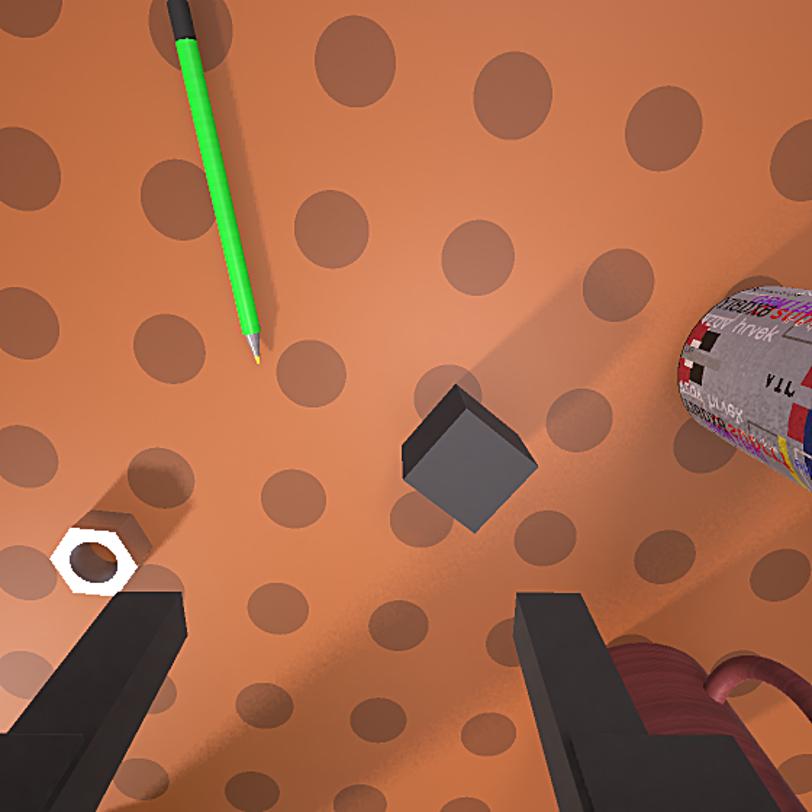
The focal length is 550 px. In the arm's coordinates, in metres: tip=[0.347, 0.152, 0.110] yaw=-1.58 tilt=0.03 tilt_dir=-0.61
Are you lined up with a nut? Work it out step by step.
Nut: at (93, 567)
Going straight down, the gripper lands at: (373, 408)
Gap right in the picture ≈ -0.128 m
Gap up in the picture ≈ -0.073 m
Picture right, in the arm's axes = (cos(yaw), sin(yaw)) = (cos(-1.58), sin(-1.58)) = (-0.009, -1.000)
Picture up, in the arm's axes = (-sin(yaw), cos(yaw)) = (1.000, -0.009)
Move = gap right · picture right + gap up · picture up = -0.128 · (-0.009, -1.000) + (-0.073) · (1.000, -0.009) = (-0.072, 0.129) m
Goal = tip + move = (0.347, 0.152) + (-0.072, 0.129) = (0.275, 0.281) m
Distance to move = √((-0.072)² + 0.129²) = 0.148 m
Lined up (within 0.02 m)? 0.148 ≥ 0.02, so no
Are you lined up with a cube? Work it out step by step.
Cube: at (466, 460)
Going straight down, the gripper lands at: (373, 408)
Gap right in the picture ≈ 0.036 m
Gap up in the picture ≈ -0.010 m
Picture right, in the arm's axes = (cos(yaw), sin(yaw)) = (cos(-1.58), sin(-1.58)) = (-0.009, -1.000)
Picture up, in the arm's axes = (-sin(yaw), cos(yaw)) = (1.000, -0.009)
Move = gap right · picture right + gap up · picture up = 0.036 · (-0.009, -1.000) + (-0.010) · (1.000, -0.009) = (-0.010, -0.036) m
Goal = tip + move = (0.347, 0.152) + (-0.010, -0.036) = (0.337, 0.116) m
Distance to move = √((-0.010)² + (-0.036)²) = 0.037 m
Lined up (within 0.02 m)? 0.037 ≥ 0.02, so no
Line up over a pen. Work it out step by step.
Pen: at (215, 168)
Going straight down, the gripper lands at: (373, 408)
Gap right in the picture ≈ -0.057 m
Gap up in the picture ≈ 0.095 m
Picture right, in the arm's axes = (cos(yaw), sin(yaw)) = (cos(-1.58), sin(-1.58)) = (-0.009, -1.000)
Picture up, in the arm's axes = (-sin(yaw), cos(yaw)) = (1.000, -0.009)
Move = gap right · picture right + gap up · picture up = -0.057 · (-0.009, -1.000) + 0.095 · (1.000, -0.009) = (0.096, 0.056) m
Goal = tip + move = (0.347, 0.152) + (0.096, 0.056) = (0.443, 0.208) m
Distance to move = √(0.096² + 0.056²) = 0.111 m
Already lined up (within 0.02 m)? 0.111 ≥ 0.02, so no
